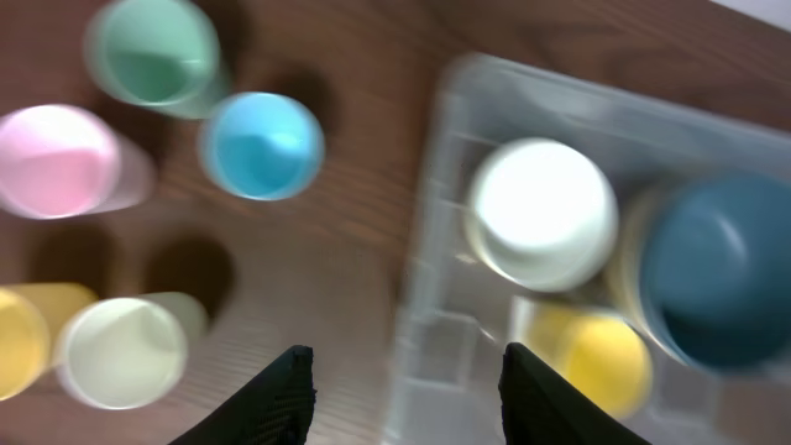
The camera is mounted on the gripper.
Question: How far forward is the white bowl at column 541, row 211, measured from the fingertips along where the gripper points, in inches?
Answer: 10.6 in

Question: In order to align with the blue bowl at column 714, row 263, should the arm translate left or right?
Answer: right

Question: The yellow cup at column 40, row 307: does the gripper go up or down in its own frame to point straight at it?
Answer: down

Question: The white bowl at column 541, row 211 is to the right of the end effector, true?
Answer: yes

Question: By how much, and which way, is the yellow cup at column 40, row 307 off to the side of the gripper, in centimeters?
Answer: left: 24.6 cm

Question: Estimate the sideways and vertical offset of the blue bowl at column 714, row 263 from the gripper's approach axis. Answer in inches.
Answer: right: 12.3 in; down: 5.3 in

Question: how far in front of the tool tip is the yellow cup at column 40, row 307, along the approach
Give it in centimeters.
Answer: 14.9 cm

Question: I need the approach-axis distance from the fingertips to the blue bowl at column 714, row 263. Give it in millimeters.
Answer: 263 mm

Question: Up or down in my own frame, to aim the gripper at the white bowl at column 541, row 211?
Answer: down

